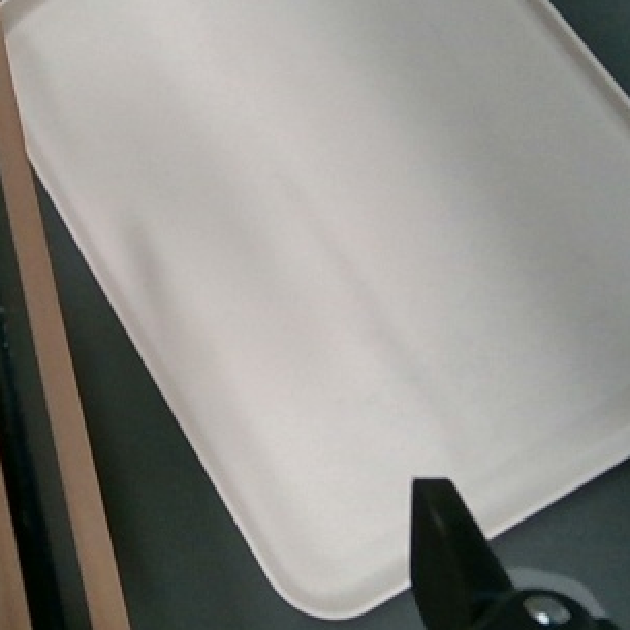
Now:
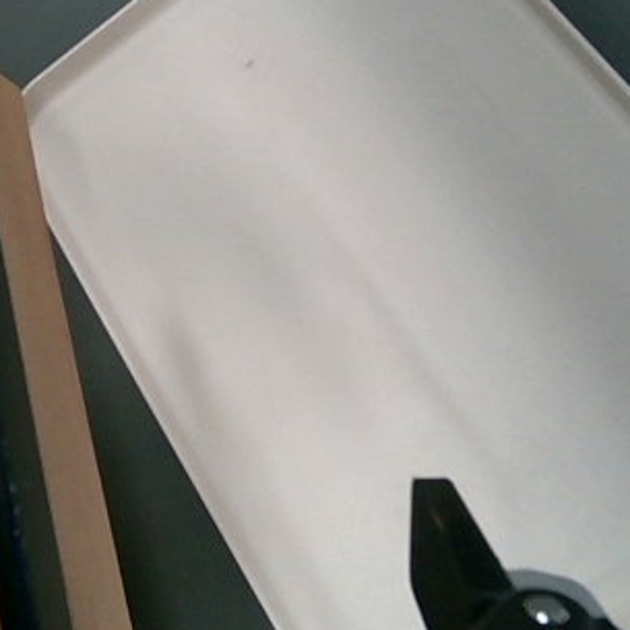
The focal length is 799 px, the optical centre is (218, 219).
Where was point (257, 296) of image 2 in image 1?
[214, 208]
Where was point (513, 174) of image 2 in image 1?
[454, 97]
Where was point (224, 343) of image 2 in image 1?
[183, 252]
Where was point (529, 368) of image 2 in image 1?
[462, 275]
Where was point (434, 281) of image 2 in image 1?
[379, 196]
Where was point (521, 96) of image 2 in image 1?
[464, 24]
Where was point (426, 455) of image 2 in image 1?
[366, 353]
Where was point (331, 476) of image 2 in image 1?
[279, 372]
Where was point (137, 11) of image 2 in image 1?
out of view
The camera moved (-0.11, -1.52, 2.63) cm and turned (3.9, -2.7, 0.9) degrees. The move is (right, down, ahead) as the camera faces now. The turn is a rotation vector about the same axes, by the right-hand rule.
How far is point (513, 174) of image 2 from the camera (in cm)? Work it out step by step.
In image 1: (454, 97)
Lens distortion: small
With the camera's turn undone = (454, 97) rotated by (-3.9, 2.7, -0.9) degrees = (492, 147)
Disparity in y = 147 − 174 = -27 px
Pixels from centre = 147 − 219 = -72 px
Depth = (focal length × move down − pixels from centre × move ahead) / disparity = (799 × (-1.52) − (-72) × 2.63) / (-27) = (-1214.48 − (-189.36)) / (-27) = -1025.12 / (-27) = 38.0 cm
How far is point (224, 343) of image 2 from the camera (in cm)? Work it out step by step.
In image 1: (183, 252)
Lens distortion: small
With the camera's turn undone = (183, 252) rotated by (-3.9, 2.7, -0.9) degrees = (222, 307)
Disparity in y = 307 − 343 = -36 px
Pixels from centre = 307 − 219 = 88 px
Depth = (focal length × move down − pixels from centre × move ahead) / disparity = (799 × (-1.52) − 88 × 2.63) / (-36) = (-1214.48 − 231.44) / (-36) = -1445.92 / (-36) = 40.2 cm
